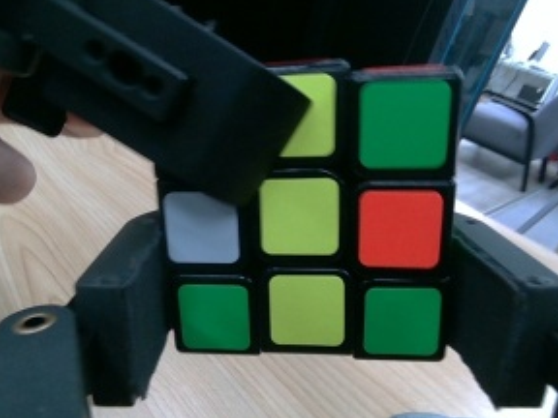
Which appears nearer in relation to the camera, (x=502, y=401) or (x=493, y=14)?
(x=502, y=401)

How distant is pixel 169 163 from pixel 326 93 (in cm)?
3.0

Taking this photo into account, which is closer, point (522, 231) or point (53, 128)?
point (53, 128)

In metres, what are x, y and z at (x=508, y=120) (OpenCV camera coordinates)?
(1.443, -0.555, 2.688)

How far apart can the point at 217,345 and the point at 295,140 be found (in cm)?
4.4

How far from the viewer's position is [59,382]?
0.171ft

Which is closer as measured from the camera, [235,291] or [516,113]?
[235,291]

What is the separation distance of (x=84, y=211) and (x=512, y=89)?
4.262 m

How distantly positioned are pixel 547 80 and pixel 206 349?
14.290 feet

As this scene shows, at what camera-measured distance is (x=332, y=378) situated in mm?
232

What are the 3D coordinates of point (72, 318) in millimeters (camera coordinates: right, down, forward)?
(-32, 17, 64)

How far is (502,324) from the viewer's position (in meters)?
0.070

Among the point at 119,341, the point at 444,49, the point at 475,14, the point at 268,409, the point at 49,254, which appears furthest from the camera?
the point at 475,14

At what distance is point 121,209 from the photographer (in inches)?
12.61

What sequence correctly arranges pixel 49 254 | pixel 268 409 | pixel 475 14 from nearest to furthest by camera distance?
pixel 268 409 < pixel 49 254 < pixel 475 14

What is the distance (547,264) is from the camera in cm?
43.6

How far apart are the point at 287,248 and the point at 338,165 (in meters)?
0.019

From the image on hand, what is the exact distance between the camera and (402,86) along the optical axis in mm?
73

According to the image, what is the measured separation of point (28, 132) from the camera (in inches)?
15.43

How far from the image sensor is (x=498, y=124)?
2.707 meters

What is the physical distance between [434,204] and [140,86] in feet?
0.179

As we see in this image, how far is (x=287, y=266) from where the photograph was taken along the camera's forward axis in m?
0.083

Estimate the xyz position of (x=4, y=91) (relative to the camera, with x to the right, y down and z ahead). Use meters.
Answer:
(-0.086, -0.037, 0.129)
